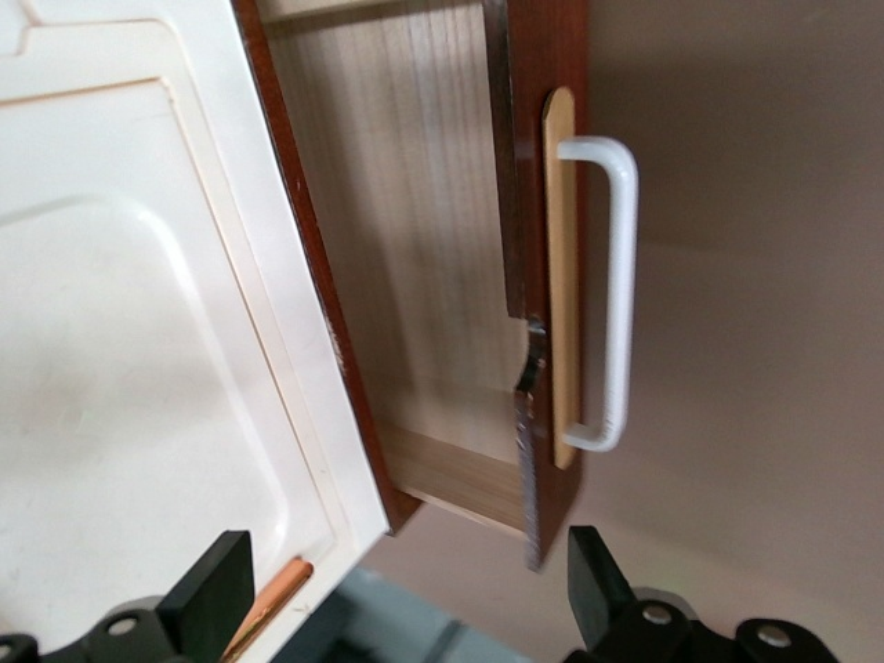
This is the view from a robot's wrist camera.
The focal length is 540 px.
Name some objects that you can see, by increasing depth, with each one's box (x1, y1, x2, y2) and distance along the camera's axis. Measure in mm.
- white cabinet door: [0, 0, 385, 660], 230 mm
- orange wooden stick: [221, 558, 314, 663], 296 mm
- brown wooden drawer: [236, 0, 587, 568], 301 mm

